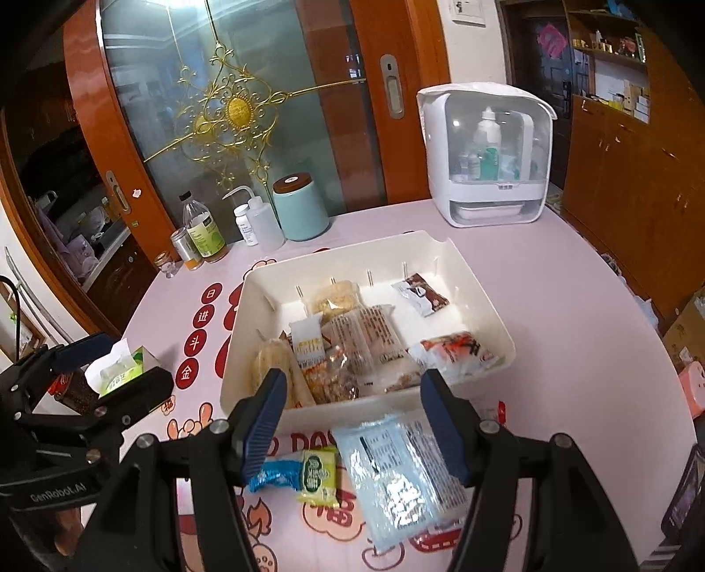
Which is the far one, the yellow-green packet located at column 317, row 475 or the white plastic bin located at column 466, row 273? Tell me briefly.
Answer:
Farther: the white plastic bin
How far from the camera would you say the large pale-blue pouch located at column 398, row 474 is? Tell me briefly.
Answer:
217 millimetres from the camera.
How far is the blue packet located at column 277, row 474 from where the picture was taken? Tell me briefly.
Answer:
Approximately 245 millimetres.
